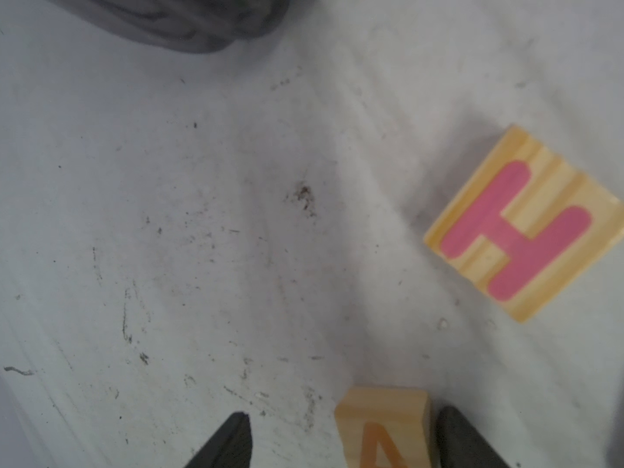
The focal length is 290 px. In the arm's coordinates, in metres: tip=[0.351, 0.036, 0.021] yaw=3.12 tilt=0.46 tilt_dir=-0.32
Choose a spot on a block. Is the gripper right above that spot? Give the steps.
Block: at (385, 444)
Where the gripper would land: (345, 422)
Gap right in the image ≈ 0.013 m
Gap up in the image ≈ -0.003 m
Image right, in the arm's axes = (cos(yaw), sin(yaw)) = (cos(3.12), sin(3.12)) = (-1.000, 0.022)
Image up, in the arm's axes = (-sin(yaw), cos(yaw)) = (-0.022, -1.000)
Move = gap right × image right + gap up × image up = 0.013 × (-1.000, 0.022) + (-0.003) × (-0.022, -1.000) = (-0.013, 0.003) m
Goal = tip + move = (0.351, 0.036) + (-0.013, 0.003) = (0.338, 0.039) m
Distance to move = √((-0.013)² + 0.003²) = 0.013 m
Lined up (within 0.02 m)? 0.013 < 0.02, so yes
